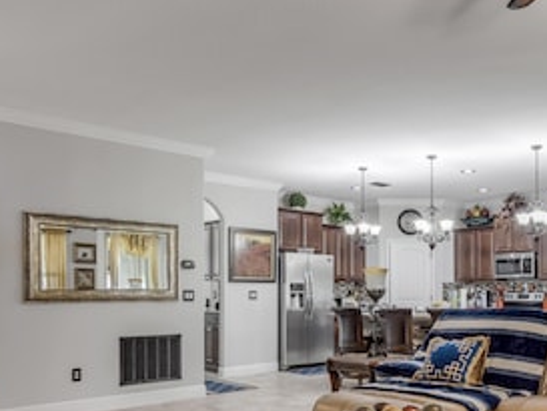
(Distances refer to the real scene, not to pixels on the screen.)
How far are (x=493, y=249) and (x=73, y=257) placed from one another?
230 inches

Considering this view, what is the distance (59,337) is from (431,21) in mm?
4228

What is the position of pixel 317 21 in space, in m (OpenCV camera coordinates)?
(0.28, -0.98, 3.38)

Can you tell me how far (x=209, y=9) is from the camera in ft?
11.1

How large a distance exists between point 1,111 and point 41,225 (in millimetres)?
959

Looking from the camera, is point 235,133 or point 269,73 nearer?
point 269,73

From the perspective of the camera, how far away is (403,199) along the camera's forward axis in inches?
359

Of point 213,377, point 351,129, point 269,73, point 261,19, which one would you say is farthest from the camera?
point 213,377

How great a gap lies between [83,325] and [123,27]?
307 cm

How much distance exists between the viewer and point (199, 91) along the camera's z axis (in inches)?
185

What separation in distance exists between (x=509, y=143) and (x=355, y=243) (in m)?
3.86

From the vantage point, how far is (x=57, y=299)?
564cm

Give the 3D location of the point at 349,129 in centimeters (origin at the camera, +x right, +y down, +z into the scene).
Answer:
(73, -67, 543)

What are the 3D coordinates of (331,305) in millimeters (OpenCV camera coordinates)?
(896, 1509, 8657)

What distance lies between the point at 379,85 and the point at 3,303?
11.9 feet

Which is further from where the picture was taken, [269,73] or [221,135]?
[221,135]

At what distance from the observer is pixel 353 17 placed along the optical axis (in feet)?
10.8

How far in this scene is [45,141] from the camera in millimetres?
5774

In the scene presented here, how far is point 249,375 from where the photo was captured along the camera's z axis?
25.4 ft

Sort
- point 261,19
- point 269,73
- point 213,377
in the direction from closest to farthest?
point 261,19 → point 269,73 → point 213,377

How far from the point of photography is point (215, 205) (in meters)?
7.82

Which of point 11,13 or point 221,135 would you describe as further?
point 221,135

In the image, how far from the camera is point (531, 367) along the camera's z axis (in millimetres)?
3393
